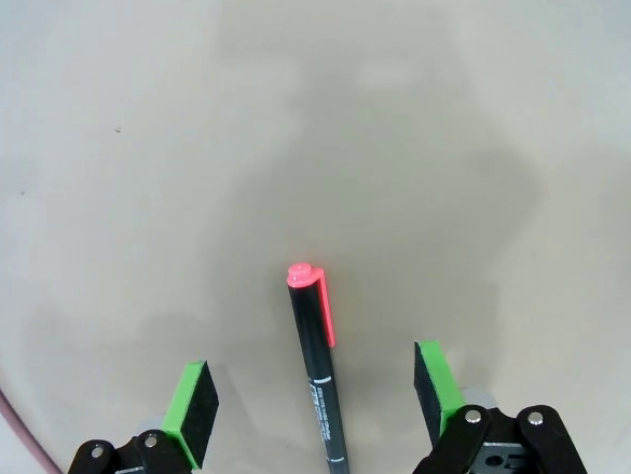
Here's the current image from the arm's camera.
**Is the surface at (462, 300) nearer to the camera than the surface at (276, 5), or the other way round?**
surface at (276, 5)

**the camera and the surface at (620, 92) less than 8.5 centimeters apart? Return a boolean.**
False

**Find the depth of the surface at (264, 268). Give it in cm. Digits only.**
14.5

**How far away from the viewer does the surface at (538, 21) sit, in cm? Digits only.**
11.3

